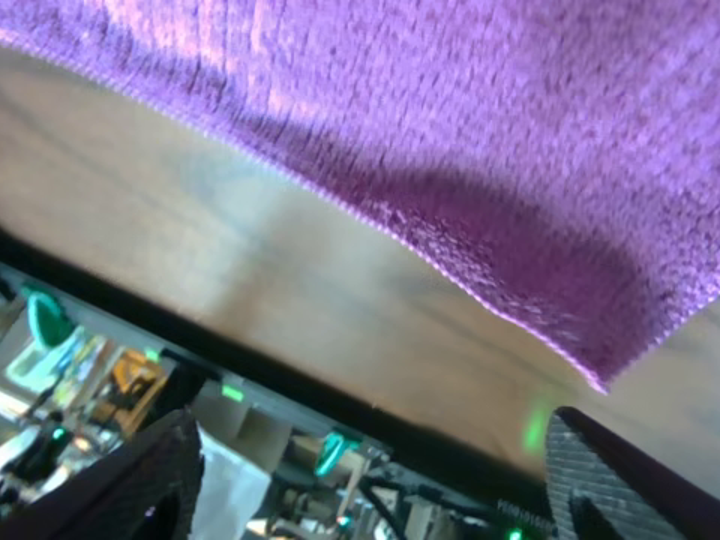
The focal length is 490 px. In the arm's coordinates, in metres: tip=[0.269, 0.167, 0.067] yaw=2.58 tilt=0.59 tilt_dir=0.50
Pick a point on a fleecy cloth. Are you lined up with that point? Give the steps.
Fleecy cloth: at (590, 144)
Where the gripper would land: (433, 242)
Error right in the image ~ 0.029 m
Error up in the image ~ 0.027 m
Image right, in the arm's axes = (cos(yaw), sin(yaw)) = (cos(2.58), sin(2.58)) = (-0.846, 0.533)
Image up, in the arm's axes = (-sin(yaw), cos(yaw)) = (-0.533, -0.846)
Move = error right * image right + error up * image up = 0.029 * (-0.846, 0.533) + 0.027 * (-0.533, -0.846) = (-0.039, -0.007) m
Target = tip + move = (0.269, 0.167) + (-0.039, -0.007) = (0.230, 0.160) m
Length of the move = sqrt((-0.039)**2 + (-0.007)**2) = 0.040 m
Lined up (within 0.02 m)? 0.040 >= 0.02, so no
